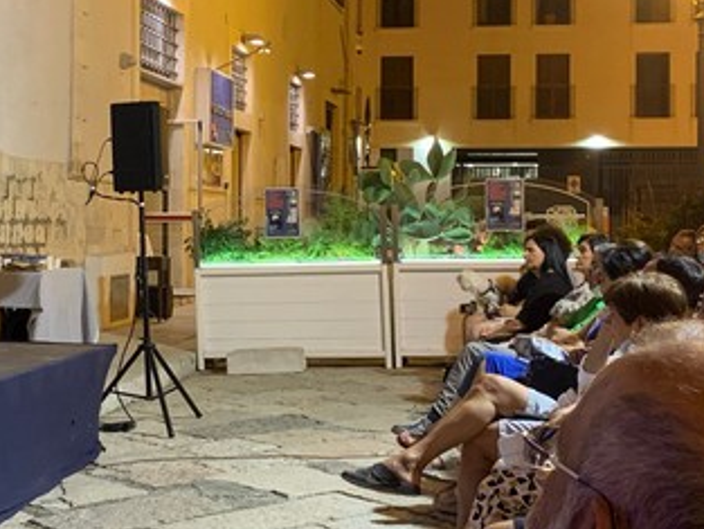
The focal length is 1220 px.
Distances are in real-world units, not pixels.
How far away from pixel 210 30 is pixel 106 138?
4.16 m

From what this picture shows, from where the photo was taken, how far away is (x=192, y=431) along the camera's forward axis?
620cm

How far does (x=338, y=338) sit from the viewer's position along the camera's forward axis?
8957 millimetres

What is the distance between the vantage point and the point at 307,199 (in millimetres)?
9842

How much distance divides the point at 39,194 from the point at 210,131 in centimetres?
484

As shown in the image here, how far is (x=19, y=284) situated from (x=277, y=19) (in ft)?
40.0

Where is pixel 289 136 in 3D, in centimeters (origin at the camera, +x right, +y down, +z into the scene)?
(-103, -208, 1969)

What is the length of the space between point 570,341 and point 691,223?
4096 mm

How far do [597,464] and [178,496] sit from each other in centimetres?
388

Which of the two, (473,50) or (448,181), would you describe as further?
(473,50)

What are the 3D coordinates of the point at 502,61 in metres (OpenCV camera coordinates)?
(3.52, -4.81, 29.28)

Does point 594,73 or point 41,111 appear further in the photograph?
point 594,73

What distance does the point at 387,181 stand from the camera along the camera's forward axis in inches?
396

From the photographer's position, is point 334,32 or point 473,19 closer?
point 334,32

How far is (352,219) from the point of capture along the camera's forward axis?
31.2 ft

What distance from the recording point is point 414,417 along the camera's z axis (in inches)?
268

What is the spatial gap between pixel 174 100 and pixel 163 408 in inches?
291

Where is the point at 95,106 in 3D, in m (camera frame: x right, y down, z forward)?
(-2.20, -1.36, 10.25)

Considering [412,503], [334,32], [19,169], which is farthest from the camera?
[334,32]

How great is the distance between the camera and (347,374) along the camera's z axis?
28.3 ft

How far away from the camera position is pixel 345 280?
8920 mm

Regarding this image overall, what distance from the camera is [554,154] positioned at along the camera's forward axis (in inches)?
1156

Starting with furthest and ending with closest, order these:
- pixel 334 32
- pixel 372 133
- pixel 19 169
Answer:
pixel 372 133, pixel 334 32, pixel 19 169
